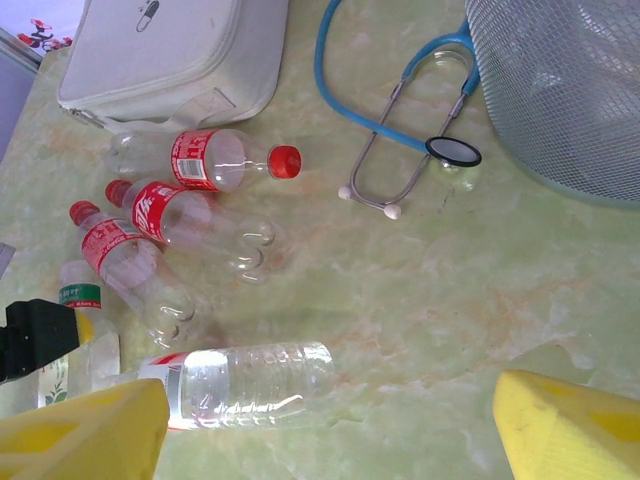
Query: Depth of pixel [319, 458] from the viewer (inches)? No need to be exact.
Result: Approximately 12 in.
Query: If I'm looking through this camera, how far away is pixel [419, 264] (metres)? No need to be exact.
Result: I'd estimate 0.32 m.
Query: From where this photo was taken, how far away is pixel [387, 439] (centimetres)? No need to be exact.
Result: The depth is 29 cm.
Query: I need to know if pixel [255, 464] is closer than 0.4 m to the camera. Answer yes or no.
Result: yes
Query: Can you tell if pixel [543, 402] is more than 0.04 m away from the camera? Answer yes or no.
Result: yes
